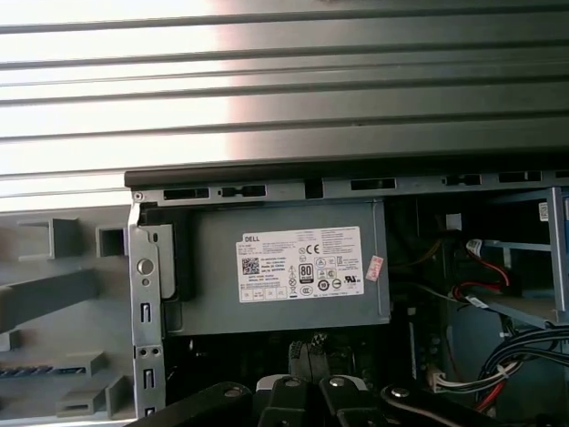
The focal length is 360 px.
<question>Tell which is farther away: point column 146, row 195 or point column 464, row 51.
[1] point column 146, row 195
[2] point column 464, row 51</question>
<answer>[2]</answer>
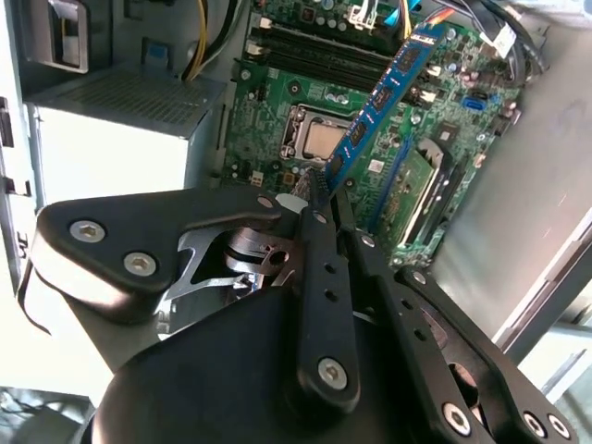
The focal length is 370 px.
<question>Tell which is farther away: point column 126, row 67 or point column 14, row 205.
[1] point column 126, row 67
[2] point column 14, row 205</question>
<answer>[1]</answer>
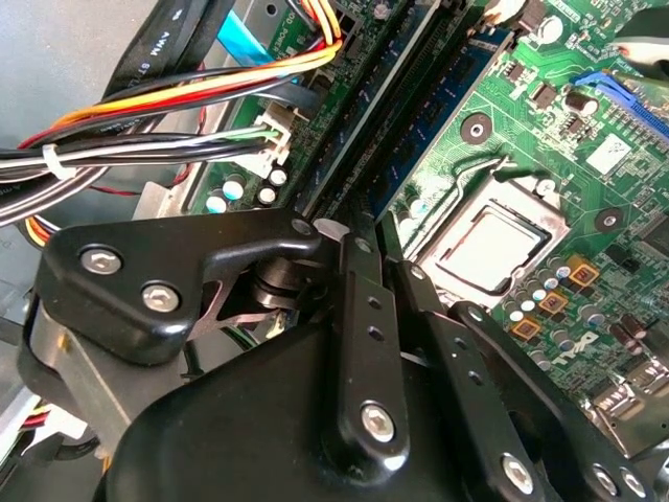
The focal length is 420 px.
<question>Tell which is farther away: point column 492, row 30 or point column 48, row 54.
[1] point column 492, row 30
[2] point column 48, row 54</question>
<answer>[2]</answer>
